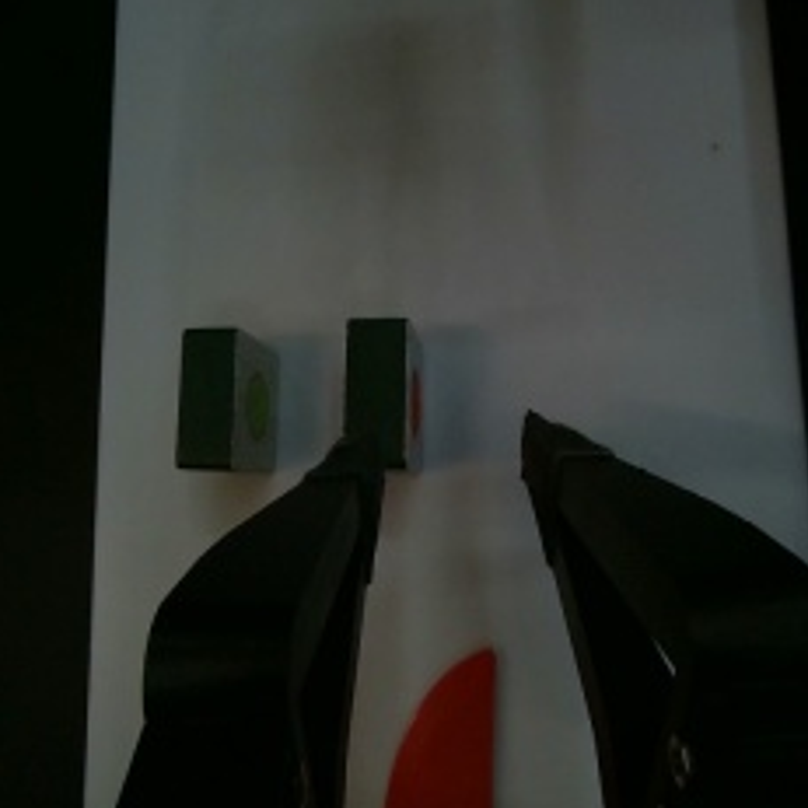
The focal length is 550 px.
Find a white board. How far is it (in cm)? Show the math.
Location: (466, 183)
Edges: (103, 384), (799, 384)
Apparent span = 799 − 103 = 696 px
Physical span ≈ 27.4 cm
Depth = focal length × physical span ÷ apparent span = 550 × 27.4 ÷ 696 = 21.7 cm
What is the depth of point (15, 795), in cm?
21.3
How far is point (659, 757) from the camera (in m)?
0.08
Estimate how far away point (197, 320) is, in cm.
22.9
